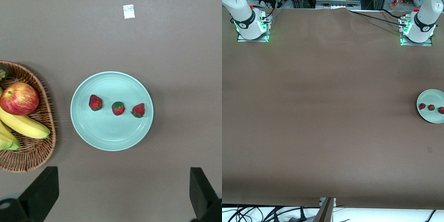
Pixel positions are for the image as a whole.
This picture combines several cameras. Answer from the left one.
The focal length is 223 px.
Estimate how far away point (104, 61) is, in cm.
53.6
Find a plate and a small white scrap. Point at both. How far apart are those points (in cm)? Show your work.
Plate: at (108, 132), depth ≈ 56.3 cm
Small white scrap: at (129, 11), depth ≈ 51.4 cm
Difference across the image ≈ 29.6 cm
Depth difference = 56.3 - 51.4 = 4.9 cm
Total distance = √(difference across the image² + depth difference²) = √(29.6² + 4.9²) = 30.0 cm
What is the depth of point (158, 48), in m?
0.53
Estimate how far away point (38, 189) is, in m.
0.12
